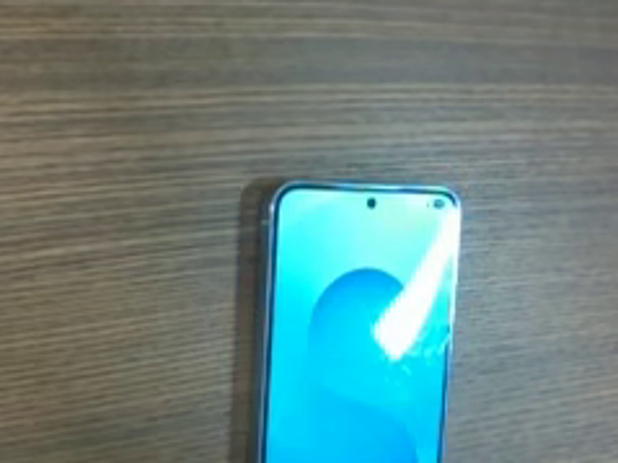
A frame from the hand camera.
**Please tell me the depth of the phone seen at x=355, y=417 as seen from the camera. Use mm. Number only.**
273

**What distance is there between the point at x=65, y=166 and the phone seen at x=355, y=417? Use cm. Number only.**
12.1

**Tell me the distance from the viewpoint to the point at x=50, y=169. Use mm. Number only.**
224

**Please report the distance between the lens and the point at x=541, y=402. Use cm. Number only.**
32.9

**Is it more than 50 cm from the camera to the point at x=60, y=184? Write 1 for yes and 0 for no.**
0

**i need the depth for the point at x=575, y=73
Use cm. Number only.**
33.0

